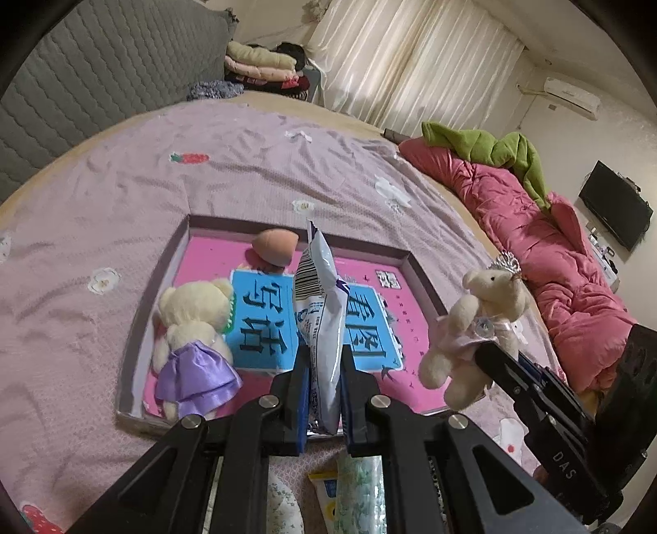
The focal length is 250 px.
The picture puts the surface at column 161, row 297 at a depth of 0.166 meters.
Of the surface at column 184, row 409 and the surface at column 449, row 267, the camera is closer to the surface at column 184, row 409.
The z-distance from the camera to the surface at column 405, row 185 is 0.610 meters.
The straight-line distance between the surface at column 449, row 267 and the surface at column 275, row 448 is 0.420 meters.
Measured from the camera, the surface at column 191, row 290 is 0.167 meters away.
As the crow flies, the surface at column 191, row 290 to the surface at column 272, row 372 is 0.089 meters.
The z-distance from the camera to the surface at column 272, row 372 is 0.188 meters.
